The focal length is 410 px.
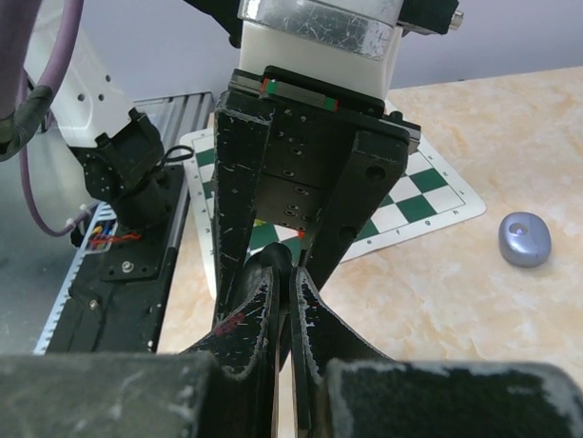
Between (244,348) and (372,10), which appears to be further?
(372,10)

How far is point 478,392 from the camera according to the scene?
0.104 feet

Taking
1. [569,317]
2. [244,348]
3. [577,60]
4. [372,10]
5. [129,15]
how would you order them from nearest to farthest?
[244,348], [372,10], [569,317], [129,15], [577,60]

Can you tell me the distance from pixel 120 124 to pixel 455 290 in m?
0.38

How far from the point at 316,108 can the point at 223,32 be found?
606 mm

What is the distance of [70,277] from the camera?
492mm

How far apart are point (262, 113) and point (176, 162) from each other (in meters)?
0.50

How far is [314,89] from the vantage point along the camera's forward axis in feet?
0.52

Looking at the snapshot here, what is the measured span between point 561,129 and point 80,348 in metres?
0.65

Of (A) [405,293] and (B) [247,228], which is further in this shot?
(A) [405,293]

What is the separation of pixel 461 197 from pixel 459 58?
0.35 metres

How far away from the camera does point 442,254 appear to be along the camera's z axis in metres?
0.44

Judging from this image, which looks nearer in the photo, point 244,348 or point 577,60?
point 244,348

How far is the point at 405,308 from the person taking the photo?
0.41 m

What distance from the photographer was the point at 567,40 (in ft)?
2.26

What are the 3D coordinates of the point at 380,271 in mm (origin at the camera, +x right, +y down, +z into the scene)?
(96, 57, 442)

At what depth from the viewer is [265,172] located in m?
0.19

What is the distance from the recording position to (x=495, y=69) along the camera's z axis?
2.392 feet

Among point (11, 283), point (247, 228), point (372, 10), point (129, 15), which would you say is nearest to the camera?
point (372, 10)

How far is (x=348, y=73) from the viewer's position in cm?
15.1

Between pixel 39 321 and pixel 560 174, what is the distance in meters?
0.64

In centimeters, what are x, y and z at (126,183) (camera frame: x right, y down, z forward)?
(-17.6, -3.8, 44.3)

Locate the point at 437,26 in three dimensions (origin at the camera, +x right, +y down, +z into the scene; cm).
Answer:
(4.0, -5.3, 11.1)
